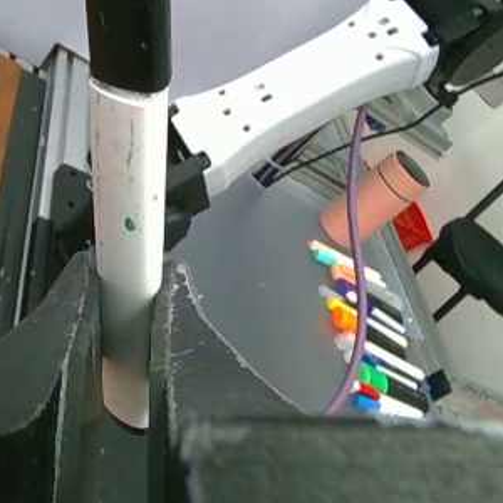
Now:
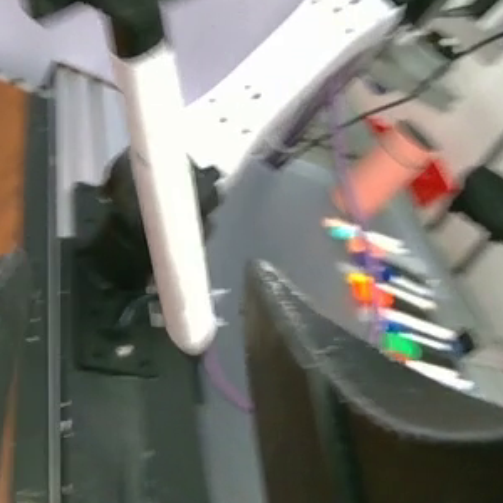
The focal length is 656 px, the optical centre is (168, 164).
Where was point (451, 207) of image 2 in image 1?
[430, 255]
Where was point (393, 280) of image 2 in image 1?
[374, 313]
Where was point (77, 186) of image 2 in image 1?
[63, 169]
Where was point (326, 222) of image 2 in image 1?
[313, 244]
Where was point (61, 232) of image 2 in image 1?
[40, 212]
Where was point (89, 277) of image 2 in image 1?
[64, 261]
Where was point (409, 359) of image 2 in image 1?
[379, 392]
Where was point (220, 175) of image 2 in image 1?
[209, 164]
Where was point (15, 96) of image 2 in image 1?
[11, 72]
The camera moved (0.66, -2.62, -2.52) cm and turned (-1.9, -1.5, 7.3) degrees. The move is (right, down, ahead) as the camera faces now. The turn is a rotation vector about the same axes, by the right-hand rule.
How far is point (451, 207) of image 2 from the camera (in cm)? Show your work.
Same point in image 1: (430, 255)
Lens distortion: small
Without the rotation = (430, 255) rotated by (1.9, 1.5, -7.3) degrees = (457, 199)
Shift in y = 199 - 207 = -8 px, too small to triangulate
Depth ≈ 186.0 cm
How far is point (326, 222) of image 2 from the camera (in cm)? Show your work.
Same point in image 1: (313, 244)
Lens distortion: small
Without the rotation = (313, 244) rotated by (1.9, 1.5, -7.3) degrees = (338, 202)
Shift in y = 202 - 222 = -20 px
Pixels from centre = 202 - 164 = 38 px
Depth = (focal length × move down - pixels from centre × move ahead) / shift = (656 × (-2.62) - 38 × (-2.52)) / (-20) = (-1718.72 - (-95.76)) / (-20) = -1622.96 / (-20) = 81.1 cm
